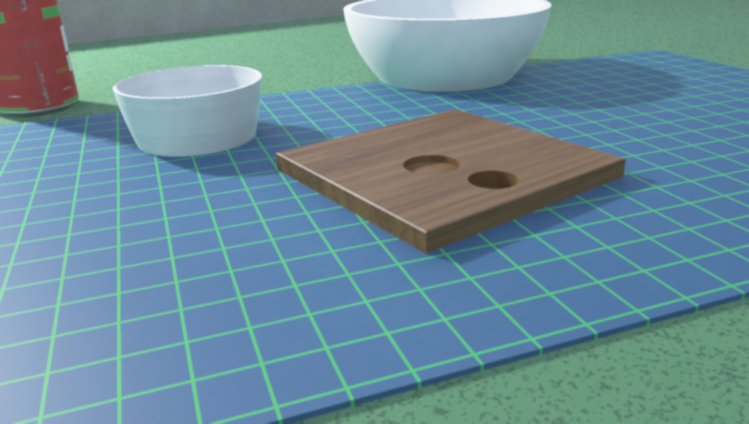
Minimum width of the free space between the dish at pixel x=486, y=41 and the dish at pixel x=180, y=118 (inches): 3.7
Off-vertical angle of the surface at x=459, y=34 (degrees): 13
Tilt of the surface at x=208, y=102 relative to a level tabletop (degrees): 84
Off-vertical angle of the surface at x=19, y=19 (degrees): 0
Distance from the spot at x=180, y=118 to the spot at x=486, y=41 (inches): 7.9
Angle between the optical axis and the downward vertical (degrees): 66
